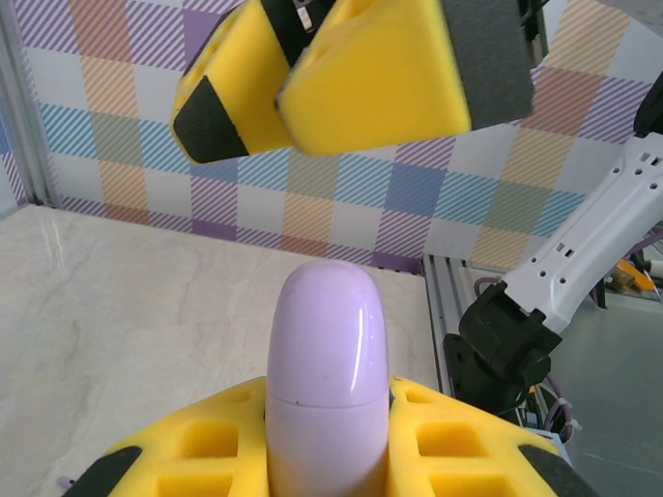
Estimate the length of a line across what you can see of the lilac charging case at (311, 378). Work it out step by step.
True span ≈ 1.9 cm
Endpoints: (266, 378), (388, 378)
Span in the image = 388 - 266 = 122 px
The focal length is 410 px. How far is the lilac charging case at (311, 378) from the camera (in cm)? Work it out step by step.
Distance from the camera = focal length × true span / span in the image = 410 × 1.9 / 122 = 6.4 cm
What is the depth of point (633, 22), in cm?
53.6
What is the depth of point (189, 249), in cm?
66.7
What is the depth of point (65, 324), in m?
0.496
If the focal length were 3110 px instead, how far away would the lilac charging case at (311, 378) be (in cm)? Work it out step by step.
Distance from the camera = focal length × true span / span in the image = 3110 × 1.9 / 122 = 48.4 cm
